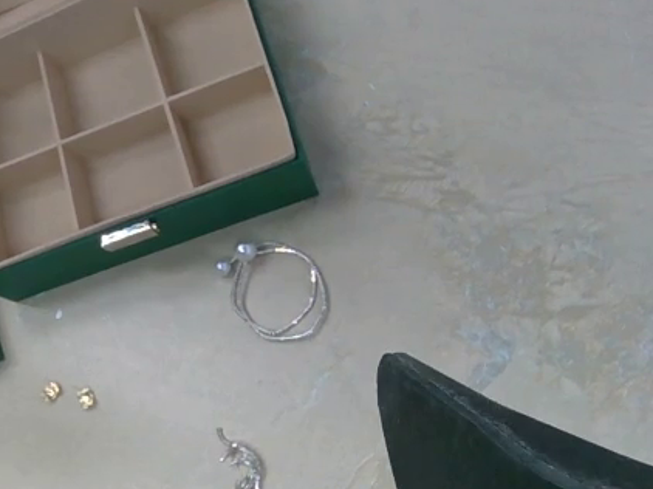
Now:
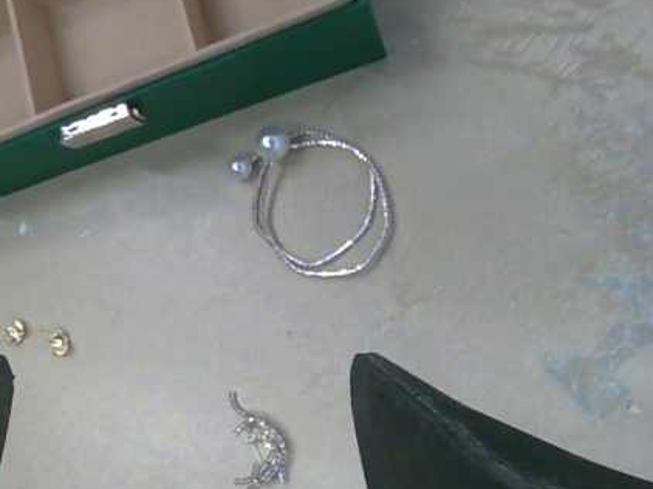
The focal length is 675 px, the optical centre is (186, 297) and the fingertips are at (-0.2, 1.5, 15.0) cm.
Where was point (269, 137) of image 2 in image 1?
[243, 245]
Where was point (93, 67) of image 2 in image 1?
[116, 201]
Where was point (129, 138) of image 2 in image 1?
[147, 245]
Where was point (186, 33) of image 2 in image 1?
[186, 177]
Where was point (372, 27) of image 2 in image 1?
[308, 175]
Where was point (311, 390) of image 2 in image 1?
[277, 422]
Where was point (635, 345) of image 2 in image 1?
[490, 377]
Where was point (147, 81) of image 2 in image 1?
[163, 206]
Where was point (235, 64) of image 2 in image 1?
[223, 196]
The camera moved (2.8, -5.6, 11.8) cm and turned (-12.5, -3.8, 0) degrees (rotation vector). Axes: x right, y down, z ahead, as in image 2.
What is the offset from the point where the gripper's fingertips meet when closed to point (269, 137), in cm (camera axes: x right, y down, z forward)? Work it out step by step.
Match in image 1: (243, 245)
Lens distortion: small
Corrected for the turn = (243, 245) rotated by (12.5, 3.8, 0) degrees = (292, 91)
Disparity in y = 91 - 137 = -46 px
Pixels from centre = 91 - 297 = -206 px
Depth = (focal length · move down - pixels from centre · move ahead) / disparity = (675 · (-5.6) - (-206) · 11.8) / (-46) = (-3780 - (-2430.8)) / (-46) = -1349.2 / (-46) = 29.3 cm
Right of the camera = (x - centre x) · depth / focal length = (269 - 186) · 29.3 / 675 = 3.6 cm
Down from the camera = (y - centre y) · depth / focal length = (137 - 297) · 29.3 / 675 = -6.9 cm
Offset = (right, down, depth) - fingertips = (3.6, -6.9, 29.3) - (-0.2, 1.5, 15.0) = (3.8, -8.4, 14.3) cm
Between the fingers? no
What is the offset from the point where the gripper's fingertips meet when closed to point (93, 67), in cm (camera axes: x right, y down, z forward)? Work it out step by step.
Match in image 1: (116, 201)
Lens distortion: small
Corrected for the turn = (116, 201) rotated by (12.5, 3.8, 0) degrees = (158, 44)
Disparity in x = 158 - 93 = 65 px
Pixels from centre = 158 - 186 = -28 px
Depth = (focal length · move right - pixels from centre · move ahead) / disparity = (675 · 2.8 - (-28) · 11.8) / 65 = (1890 - (-330.4)) / 65 = 2220.4 / 65 = 34.2 cm
Right of the camera = (x - centre x) · depth / focal length = (93 - 186) · 34.2 / 675 = -4.7 cm
Down from the camera = (y - centre y) · depth / focal length = (67 - 297) · 34.2 / 675 = -11.7 cm
Offset = (right, down, depth) - fingertips = (-4.7, -11.7, 34.2) - (-0.2, 1.5, 15.0) = (-4.5, -13.2, 19.2) cm
Between the fingers? no
